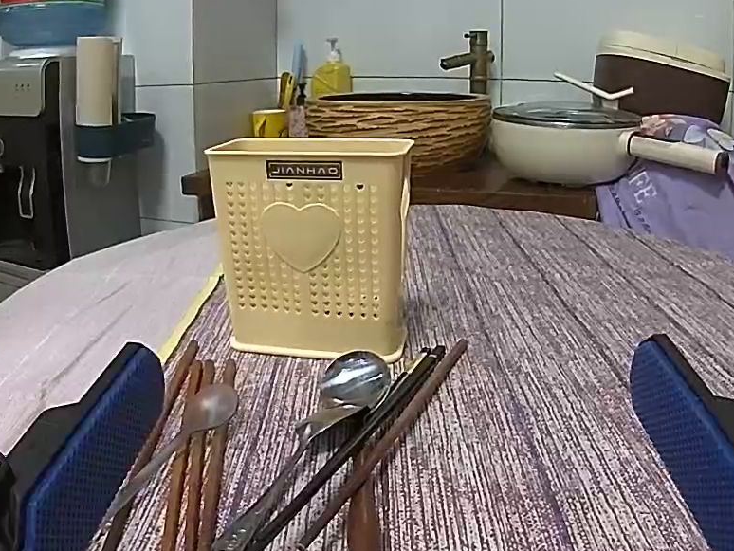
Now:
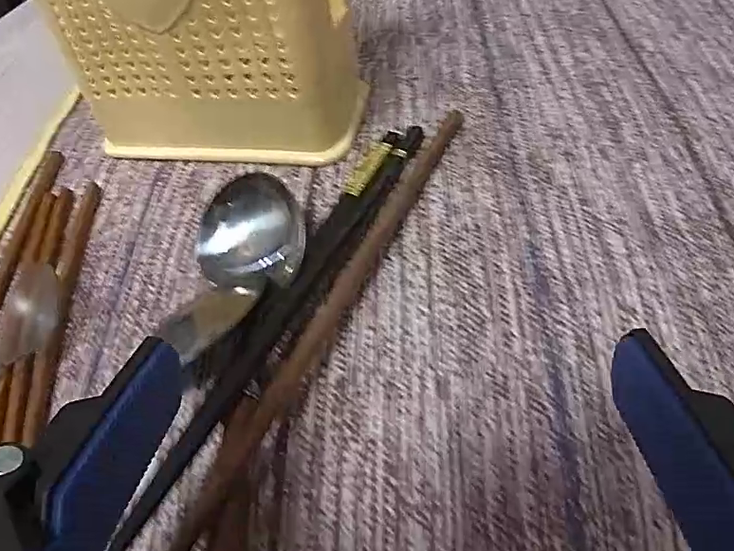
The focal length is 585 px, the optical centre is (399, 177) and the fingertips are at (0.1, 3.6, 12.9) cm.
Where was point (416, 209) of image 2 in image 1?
[445, 381]
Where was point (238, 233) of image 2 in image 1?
[354, 374]
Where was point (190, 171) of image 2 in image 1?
[298, 362]
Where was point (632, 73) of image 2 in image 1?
[568, 321]
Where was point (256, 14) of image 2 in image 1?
[365, 269]
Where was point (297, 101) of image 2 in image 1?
[378, 322]
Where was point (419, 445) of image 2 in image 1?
[461, 469]
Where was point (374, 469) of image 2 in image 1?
[438, 480]
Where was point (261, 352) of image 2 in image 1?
[368, 432]
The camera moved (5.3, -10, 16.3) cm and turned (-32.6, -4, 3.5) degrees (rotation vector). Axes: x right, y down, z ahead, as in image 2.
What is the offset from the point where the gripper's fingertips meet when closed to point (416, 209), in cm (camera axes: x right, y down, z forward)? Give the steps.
Match in image 1: (445, 381)
Lens distortion: too large to triangulate
Estimated depth ≈ 22.7 cm
Right of the camera = (x − centre x) × depth / focal length = (416 − 399) × 22.7 / 585 = 0.7 cm
Down from the camera = (y − centre y) × depth / focal length = (209 − 177) × 22.7 / 585 = 1.2 cm
Offset = (right, down, depth) − fingertips = (0.7, 1.2, 22.7) − (0.1, 3.6, 12.9) = (0.6, -2.4, 9.8) cm
Between the fingers? no
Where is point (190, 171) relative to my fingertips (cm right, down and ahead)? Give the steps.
Match in image 1: (298, 362)
Lens distortion: small
Without the rotation = (298, 362) rotated by (32.6, 4, -3.5) degrees = (343, 24)
Shift in x = 343 − 190 = 153 px
Pixels from centre = 343 − 399 = -56 px
Depth = (focal length × move right − pixels from centre × move ahead) / shift = (585 × 5.3 − (-56) × 16.3) / 153 = (3100.5 − (-912.8)) / 153 = 4013.3 / 153 = 26.2 cm
Right of the camera ≈ -9.8 cm
Down from the camera ≈ -0.3 cm
Offset = (right, down, depth) − fingertips = (-9.8, -0.3, 26.2) − (0.1, 3.6, 12.9) = (-9.9, -3.9, 13.3) cm
Between the fingers? no
